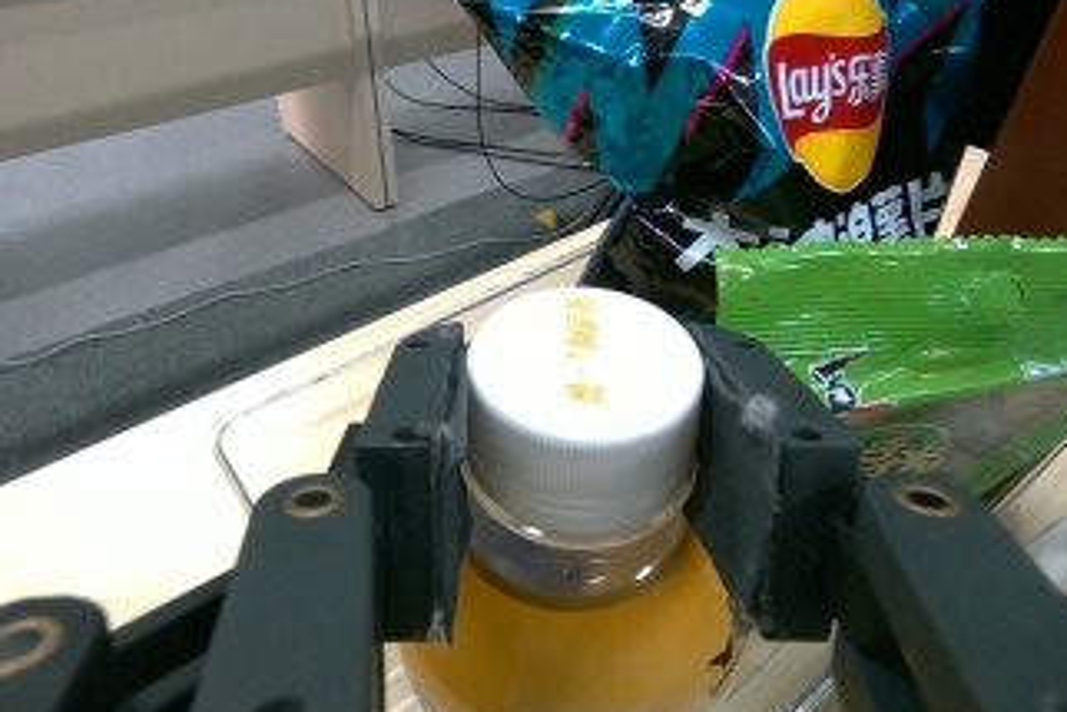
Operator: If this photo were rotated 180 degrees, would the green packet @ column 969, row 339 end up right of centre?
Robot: No.
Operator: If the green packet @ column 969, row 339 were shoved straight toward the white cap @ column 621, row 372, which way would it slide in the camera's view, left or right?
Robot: Left.
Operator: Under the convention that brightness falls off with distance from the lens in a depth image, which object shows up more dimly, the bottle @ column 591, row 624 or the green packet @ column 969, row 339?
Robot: The green packet.
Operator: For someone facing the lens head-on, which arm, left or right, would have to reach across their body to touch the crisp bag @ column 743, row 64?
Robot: Right.
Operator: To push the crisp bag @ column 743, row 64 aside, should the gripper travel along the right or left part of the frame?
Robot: Right.
